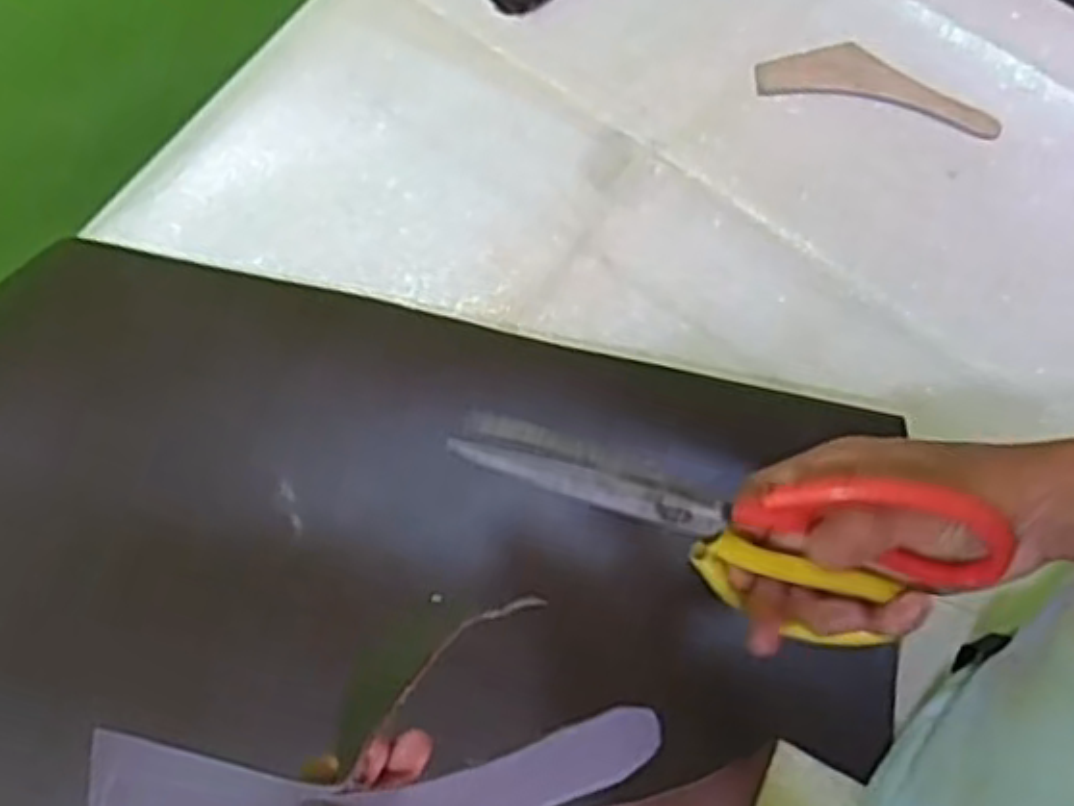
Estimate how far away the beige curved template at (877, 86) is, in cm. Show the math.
Edge pixels: (753, 69), (999, 119)
Actual size ≈ 15.7 cm
Size in the image = √((999 - 753)² + (119 - 69)²) = 251 px
Focal length ≈ 1180 px
Distance from the camera = focal length · actual size / size in the image = 1180 · 15.7 / 251 = 73.8 cm
